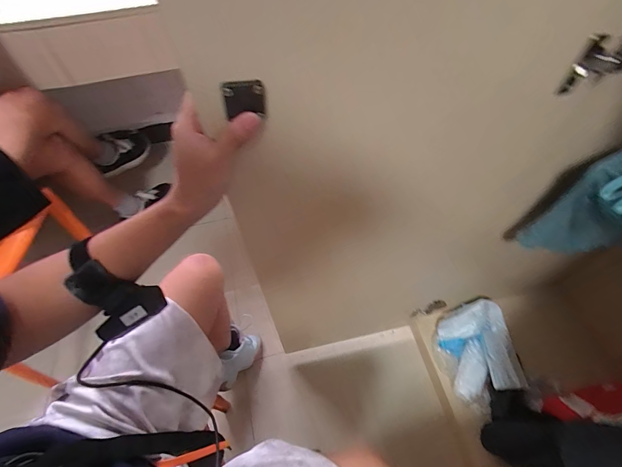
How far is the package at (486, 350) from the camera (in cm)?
90.9
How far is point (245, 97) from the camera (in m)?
0.281
